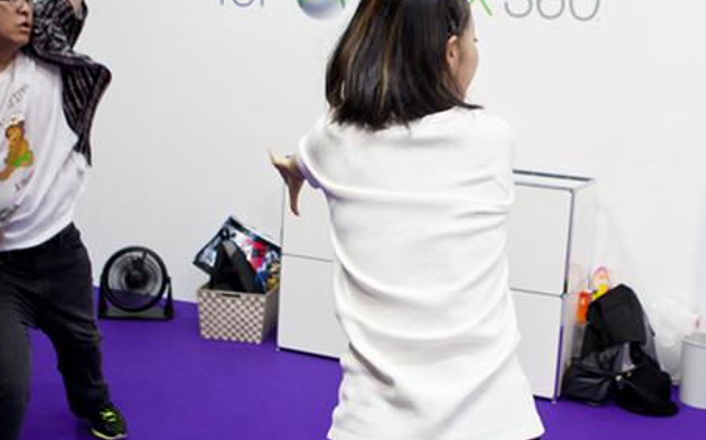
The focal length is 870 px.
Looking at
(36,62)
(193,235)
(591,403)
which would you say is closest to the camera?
(36,62)

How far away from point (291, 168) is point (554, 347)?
2.43 m

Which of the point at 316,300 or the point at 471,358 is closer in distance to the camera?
the point at 471,358

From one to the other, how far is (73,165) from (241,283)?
1.84 metres

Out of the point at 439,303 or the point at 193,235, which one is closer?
the point at 439,303

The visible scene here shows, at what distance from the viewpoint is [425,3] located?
4.17 feet

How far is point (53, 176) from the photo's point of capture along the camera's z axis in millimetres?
2711

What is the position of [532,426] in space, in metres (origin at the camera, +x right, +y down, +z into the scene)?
(0.26, 0.30, 1.27)

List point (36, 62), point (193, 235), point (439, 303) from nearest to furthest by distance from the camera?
point (439, 303)
point (36, 62)
point (193, 235)

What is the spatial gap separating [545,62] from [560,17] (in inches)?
9.1

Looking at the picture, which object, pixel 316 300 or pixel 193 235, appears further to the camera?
pixel 193 235

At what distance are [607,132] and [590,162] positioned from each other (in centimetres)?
17

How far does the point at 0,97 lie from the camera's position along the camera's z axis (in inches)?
100

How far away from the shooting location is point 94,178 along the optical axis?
531cm

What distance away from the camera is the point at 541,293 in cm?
374

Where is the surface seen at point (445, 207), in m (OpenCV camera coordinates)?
(0.13, -0.02, 1.21)

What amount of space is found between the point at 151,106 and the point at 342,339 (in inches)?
74.5

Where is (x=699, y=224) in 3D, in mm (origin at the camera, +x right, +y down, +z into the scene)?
(1632, 25, 3976)

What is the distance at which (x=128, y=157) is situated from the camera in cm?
521

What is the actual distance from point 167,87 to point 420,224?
4102mm

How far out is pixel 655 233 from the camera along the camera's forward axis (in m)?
4.07

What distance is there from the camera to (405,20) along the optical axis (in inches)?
50.2

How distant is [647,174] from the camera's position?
159 inches
